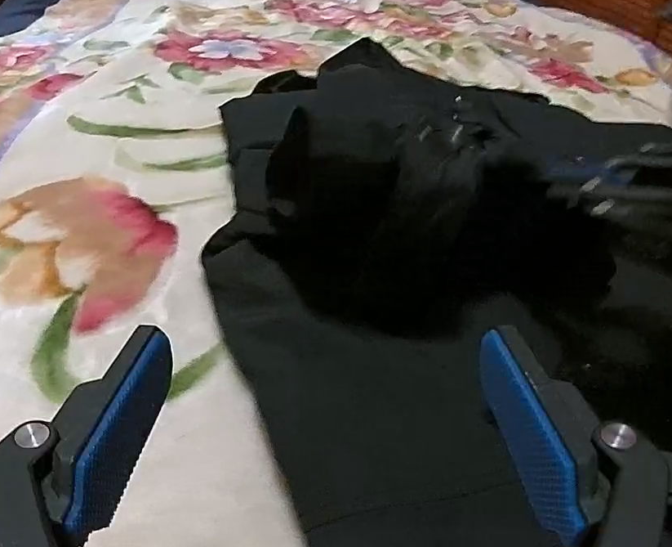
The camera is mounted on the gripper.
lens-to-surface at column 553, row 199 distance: 23 cm
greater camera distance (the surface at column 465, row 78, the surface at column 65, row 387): the surface at column 465, row 78
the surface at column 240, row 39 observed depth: 64 cm
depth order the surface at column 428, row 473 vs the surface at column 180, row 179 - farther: the surface at column 180, row 179
